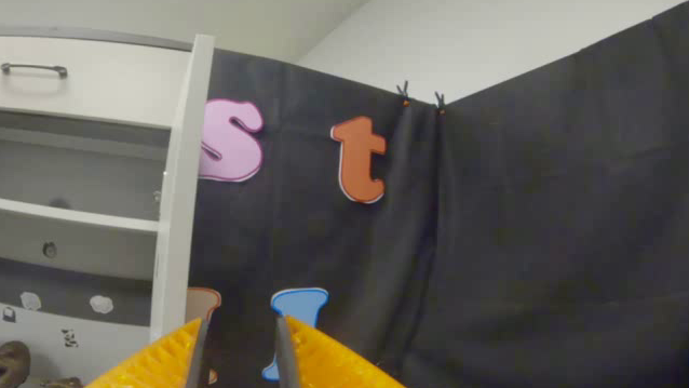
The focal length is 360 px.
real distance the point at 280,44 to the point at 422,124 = 74 inches.
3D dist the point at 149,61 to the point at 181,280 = 17 inches.
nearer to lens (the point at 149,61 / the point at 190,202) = The point at 190,202.
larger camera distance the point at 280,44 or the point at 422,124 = The point at 280,44.
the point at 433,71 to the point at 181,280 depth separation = 51 inches.
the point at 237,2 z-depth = 75 inches.
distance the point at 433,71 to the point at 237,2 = 56 inches.
